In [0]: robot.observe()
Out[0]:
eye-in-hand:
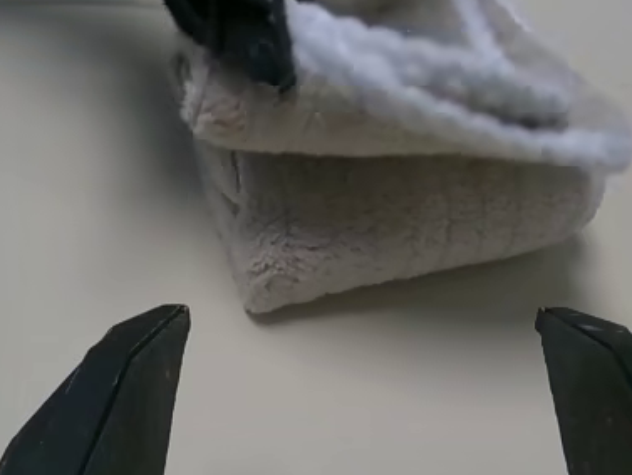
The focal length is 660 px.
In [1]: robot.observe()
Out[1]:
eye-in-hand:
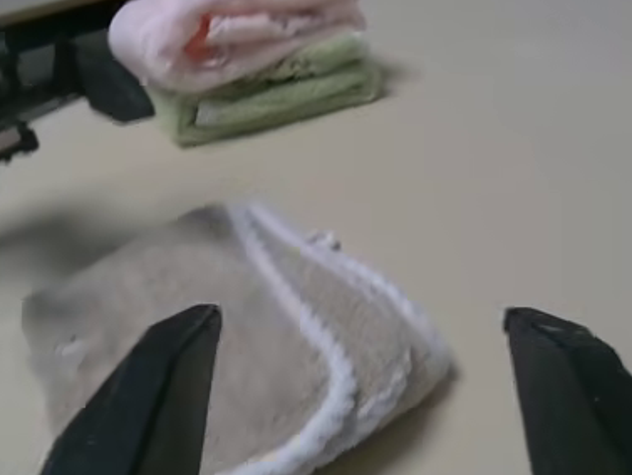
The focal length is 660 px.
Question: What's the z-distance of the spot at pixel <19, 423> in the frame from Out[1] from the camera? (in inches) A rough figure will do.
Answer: 11in

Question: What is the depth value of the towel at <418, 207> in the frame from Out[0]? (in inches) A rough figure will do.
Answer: 8in

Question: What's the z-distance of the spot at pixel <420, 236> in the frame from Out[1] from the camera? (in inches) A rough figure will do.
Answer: 14in

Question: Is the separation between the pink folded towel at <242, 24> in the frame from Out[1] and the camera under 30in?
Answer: Yes

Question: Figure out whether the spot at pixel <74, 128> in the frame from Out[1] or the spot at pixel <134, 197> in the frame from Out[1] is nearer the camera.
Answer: The spot at pixel <134, 197> in the frame from Out[1]

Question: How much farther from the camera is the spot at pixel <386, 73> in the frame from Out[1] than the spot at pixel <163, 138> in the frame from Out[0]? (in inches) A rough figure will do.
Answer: 12in

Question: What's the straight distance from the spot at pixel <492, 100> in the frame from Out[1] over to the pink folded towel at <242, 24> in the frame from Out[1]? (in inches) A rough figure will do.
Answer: 7in

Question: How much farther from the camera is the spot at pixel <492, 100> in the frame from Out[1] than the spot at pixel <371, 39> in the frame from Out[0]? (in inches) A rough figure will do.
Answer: 12in

